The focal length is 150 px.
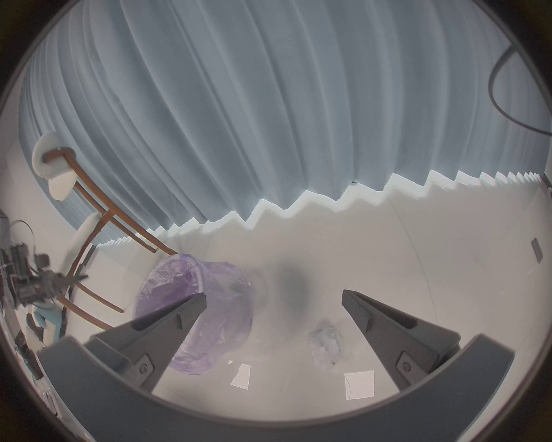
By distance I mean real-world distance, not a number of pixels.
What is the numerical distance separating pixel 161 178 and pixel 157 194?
6.63 inches

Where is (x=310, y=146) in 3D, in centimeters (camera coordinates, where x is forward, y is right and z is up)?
(44.6, 11.6, 24.2)

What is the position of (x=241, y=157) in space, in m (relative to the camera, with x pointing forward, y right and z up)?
(0.542, -0.133, 0.248)

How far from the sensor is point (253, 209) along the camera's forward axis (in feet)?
2.166

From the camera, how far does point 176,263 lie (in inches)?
11.34

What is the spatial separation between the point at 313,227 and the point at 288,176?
0.210 metres

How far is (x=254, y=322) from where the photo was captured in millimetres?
375

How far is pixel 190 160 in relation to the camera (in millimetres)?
508

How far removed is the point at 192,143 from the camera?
384 millimetres

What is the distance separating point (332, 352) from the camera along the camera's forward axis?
21.7 cm

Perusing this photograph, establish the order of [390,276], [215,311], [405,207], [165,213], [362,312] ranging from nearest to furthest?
1. [362,312]
2. [215,311]
3. [390,276]
4. [405,207]
5. [165,213]

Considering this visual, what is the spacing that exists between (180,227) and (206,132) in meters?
0.673

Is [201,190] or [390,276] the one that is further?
[201,190]

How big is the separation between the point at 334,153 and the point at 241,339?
1.965 feet

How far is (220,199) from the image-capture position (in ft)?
2.170

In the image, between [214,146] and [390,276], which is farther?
[214,146]

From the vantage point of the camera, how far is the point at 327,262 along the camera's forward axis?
0.429m

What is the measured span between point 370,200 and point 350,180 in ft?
0.369

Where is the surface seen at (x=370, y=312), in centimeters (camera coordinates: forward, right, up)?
(6.3, 5.1, -4.9)

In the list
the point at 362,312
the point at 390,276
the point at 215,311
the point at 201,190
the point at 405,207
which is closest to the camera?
the point at 362,312

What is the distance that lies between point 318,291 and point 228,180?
0.471 meters

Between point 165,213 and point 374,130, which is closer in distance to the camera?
point 374,130

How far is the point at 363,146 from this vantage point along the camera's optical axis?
423 millimetres
